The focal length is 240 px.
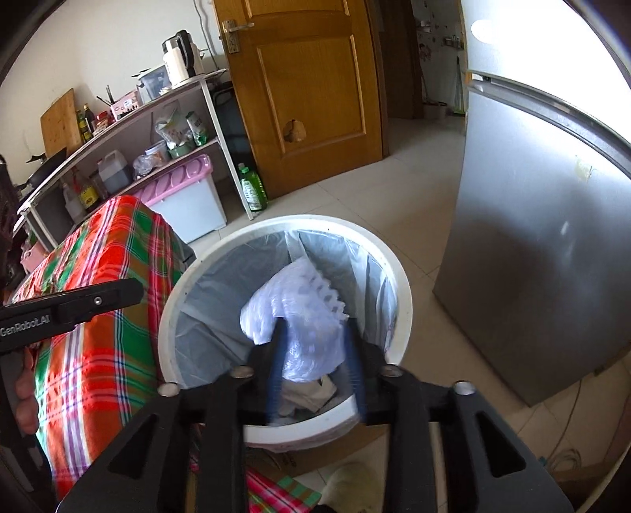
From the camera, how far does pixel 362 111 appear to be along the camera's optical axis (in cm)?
115.4

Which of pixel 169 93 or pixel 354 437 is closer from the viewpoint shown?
pixel 354 437

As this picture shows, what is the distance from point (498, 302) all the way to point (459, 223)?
0.200m

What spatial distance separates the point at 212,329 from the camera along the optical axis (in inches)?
10.71

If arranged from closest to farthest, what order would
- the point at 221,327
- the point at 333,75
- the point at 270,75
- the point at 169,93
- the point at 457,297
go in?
1. the point at 221,327
2. the point at 457,297
3. the point at 169,93
4. the point at 270,75
5. the point at 333,75

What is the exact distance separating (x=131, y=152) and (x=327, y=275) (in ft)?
4.607

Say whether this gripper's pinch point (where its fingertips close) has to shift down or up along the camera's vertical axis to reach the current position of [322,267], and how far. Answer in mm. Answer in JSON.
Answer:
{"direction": "up", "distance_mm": 34}

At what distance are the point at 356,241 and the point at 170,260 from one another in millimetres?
356

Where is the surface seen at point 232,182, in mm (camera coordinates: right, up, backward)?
(-504, 516, -1389)

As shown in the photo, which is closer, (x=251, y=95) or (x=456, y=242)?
(x=456, y=242)

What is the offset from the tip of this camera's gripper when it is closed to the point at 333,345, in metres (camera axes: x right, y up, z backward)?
(0.011, -0.012, -0.012)

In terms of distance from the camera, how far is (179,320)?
228mm

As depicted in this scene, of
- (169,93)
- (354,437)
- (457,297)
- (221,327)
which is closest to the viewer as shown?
(221,327)

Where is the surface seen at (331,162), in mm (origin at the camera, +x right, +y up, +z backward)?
(99, 578, -1285)

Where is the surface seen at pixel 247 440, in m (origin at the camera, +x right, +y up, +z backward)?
(-0.044, -0.118, -0.127)

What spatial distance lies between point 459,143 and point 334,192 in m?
1.358

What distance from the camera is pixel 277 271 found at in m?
0.324

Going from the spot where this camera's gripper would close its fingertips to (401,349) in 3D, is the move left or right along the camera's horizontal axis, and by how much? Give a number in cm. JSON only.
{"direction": "right", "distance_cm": 6.1}

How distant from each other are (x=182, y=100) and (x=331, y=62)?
81.4 centimetres

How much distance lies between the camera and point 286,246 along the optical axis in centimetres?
30.7

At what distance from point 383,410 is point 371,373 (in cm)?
1.7

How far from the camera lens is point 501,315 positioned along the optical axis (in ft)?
1.367

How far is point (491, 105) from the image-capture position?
0.248m

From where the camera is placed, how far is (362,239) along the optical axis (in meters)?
0.249

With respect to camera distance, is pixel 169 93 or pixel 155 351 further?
pixel 169 93

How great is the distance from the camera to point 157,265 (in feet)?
1.155

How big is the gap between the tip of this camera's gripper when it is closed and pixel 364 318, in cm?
19.0
